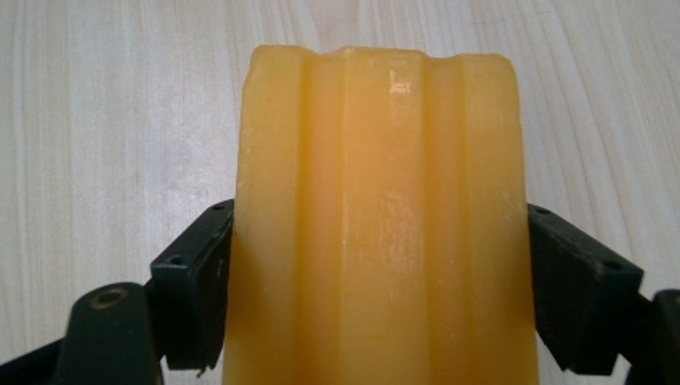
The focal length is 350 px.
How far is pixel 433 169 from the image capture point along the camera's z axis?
7.8 cm

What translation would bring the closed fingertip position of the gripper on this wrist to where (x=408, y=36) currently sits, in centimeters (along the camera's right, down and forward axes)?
(2.8, -8.9, 7.2)

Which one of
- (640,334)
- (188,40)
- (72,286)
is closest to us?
(640,334)

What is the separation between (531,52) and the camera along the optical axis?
0.184 m

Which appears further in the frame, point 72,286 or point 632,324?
point 72,286

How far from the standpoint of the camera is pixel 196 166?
17.2 cm

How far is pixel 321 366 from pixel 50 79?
0.665ft

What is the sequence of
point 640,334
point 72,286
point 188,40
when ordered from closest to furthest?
point 640,334 < point 72,286 < point 188,40

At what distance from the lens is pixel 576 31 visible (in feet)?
0.612

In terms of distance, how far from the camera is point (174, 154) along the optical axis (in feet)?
0.566

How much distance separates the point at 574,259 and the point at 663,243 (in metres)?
0.152

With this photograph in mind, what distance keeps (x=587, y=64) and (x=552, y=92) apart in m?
0.026

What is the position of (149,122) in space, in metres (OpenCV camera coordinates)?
(-0.096, -0.035, 0.175)

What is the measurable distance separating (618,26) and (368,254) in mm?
211

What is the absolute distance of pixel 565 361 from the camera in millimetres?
71

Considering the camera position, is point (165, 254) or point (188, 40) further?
point (188, 40)

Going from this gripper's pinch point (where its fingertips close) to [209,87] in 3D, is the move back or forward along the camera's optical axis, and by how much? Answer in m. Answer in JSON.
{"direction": "forward", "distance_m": 0.066}

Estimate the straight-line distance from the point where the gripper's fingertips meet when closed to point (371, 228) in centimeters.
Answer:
3.8

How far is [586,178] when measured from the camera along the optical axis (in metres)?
0.174

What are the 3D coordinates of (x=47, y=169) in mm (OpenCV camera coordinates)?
(-144, -11, 170)

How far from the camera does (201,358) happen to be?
0.225ft

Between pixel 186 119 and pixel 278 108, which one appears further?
pixel 186 119

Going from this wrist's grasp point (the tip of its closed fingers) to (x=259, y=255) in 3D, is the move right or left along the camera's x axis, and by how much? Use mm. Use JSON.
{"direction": "left", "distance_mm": 26}

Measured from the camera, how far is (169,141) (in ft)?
0.570

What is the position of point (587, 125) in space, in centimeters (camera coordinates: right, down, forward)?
(12.8, -3.4, 17.8)

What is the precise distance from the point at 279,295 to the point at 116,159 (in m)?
0.144

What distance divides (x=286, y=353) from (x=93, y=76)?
0.183 m
